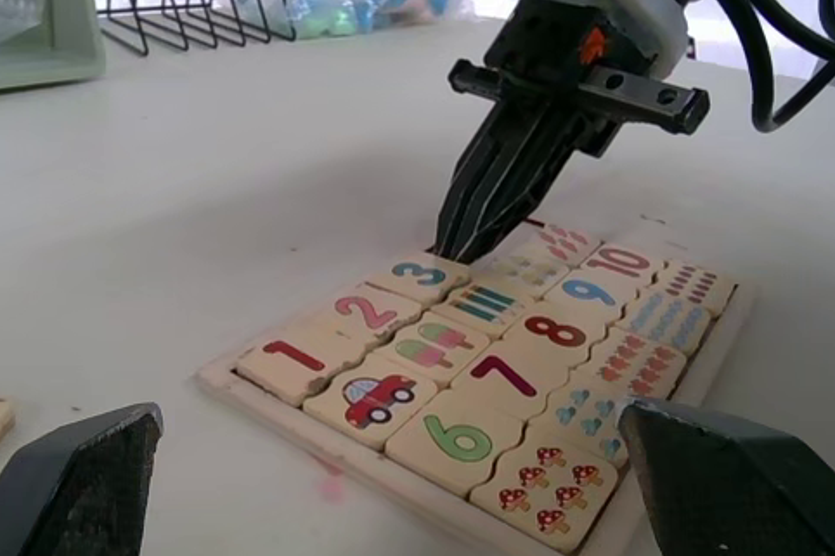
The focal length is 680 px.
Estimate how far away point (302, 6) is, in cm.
64.8
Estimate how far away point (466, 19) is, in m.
0.783
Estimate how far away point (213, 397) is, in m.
0.203
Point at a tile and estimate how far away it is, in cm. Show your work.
Position in the image: (453, 440)
Opposite edges: (415, 417), (494, 460)
Size in the image = sqrt((494 - 415)^2 + (460 - 417)^2) = 90 px
Physical size ≈ 2.5 cm
Depth = focal length * physical size / size in the image = 680 * 2.5 / 90 = 18.9 cm
